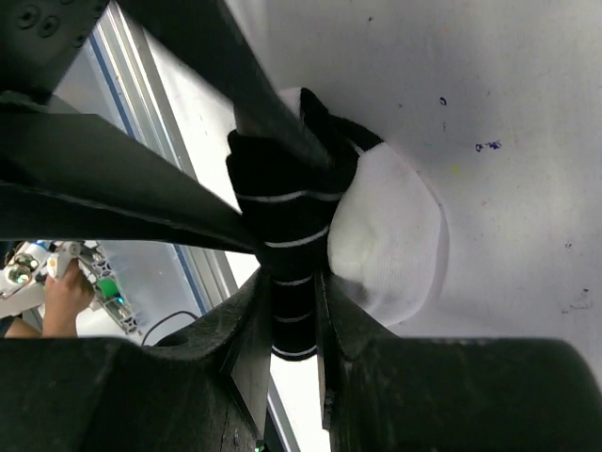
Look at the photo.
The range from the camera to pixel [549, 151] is 8.1 cm.
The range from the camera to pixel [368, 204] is 11.3 cm.
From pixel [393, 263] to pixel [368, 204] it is 1.9 cm.
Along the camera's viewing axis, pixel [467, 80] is 8.8 cm out.
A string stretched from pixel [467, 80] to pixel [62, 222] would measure 9.8 cm.
